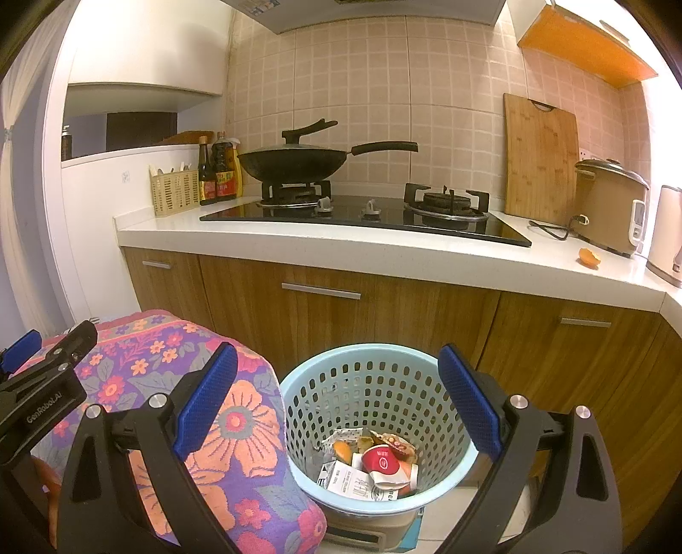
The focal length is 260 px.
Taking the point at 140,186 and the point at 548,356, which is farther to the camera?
the point at 140,186

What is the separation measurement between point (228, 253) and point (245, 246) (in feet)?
0.159

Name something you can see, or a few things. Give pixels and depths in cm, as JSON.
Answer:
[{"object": "red cup", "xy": [381, 462], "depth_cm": 32.3}, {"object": "pale blue perforated waste basket", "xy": [443, 426], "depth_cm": 33.4}, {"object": "gas hob", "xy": [366, 215], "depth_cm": 51.1}, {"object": "cutting board", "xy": [539, 157], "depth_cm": 62.6}, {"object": "black wok", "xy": [294, 164], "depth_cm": 59.8}]

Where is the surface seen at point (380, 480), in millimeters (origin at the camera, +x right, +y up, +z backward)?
(57, -284, -282)

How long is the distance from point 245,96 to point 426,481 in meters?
1.370

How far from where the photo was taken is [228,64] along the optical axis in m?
0.841

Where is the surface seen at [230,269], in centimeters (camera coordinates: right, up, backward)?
(-21.9, 1.6, -49.9)

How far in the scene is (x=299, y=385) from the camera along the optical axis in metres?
0.350

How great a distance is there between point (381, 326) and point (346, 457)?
0.250m

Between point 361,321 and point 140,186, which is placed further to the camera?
point 140,186

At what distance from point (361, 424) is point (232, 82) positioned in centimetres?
134.9

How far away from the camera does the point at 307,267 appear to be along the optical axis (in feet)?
1.444

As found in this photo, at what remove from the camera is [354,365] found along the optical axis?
0.408 metres

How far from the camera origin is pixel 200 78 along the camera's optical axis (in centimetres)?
74.1

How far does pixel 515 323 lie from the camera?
36.5 centimetres

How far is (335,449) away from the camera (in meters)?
0.399

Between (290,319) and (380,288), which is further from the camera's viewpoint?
(290,319)

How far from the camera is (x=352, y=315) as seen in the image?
1.490 ft
